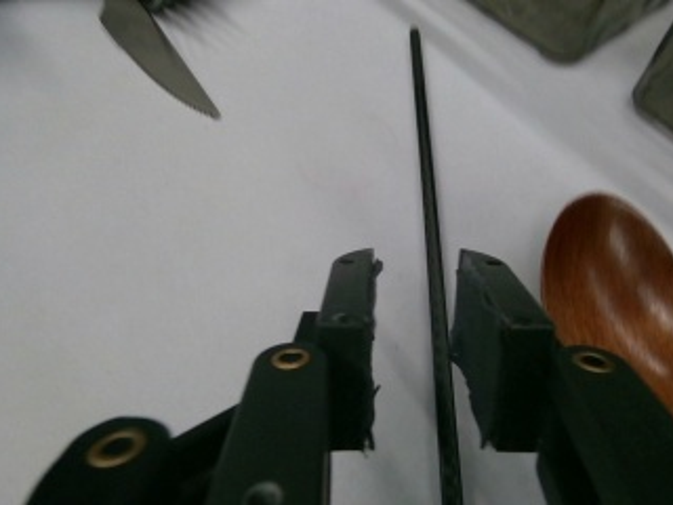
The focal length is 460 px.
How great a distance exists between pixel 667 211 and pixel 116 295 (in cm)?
18.8

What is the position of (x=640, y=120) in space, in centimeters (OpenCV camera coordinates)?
(11.4, -5.0, 16.3)

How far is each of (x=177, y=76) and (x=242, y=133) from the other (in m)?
0.048

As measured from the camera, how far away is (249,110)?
192 mm

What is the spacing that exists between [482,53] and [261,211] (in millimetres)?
115

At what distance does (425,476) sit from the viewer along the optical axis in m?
0.120

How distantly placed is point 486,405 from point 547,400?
12mm

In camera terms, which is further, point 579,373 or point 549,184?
point 549,184

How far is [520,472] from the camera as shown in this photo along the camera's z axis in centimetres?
11.7

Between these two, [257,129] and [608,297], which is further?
[257,129]

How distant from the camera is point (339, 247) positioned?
0.513 ft

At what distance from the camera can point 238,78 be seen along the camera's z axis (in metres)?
0.201

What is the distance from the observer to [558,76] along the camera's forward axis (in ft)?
0.586

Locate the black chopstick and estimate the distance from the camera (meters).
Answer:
(432, 276), 0.146 meters

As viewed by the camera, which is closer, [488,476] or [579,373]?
[579,373]

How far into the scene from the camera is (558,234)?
0.425 feet

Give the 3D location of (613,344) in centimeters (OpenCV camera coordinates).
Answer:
(7.4, 2.5, 11.6)

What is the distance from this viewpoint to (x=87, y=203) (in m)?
0.180
